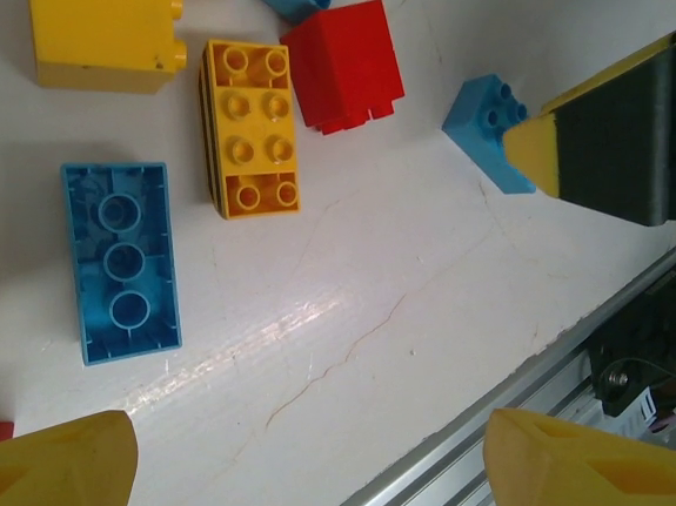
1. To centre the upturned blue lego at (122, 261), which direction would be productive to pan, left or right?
left
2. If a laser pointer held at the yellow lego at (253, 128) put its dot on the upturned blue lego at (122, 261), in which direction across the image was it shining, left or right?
left
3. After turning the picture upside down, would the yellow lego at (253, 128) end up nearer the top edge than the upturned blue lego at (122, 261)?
no
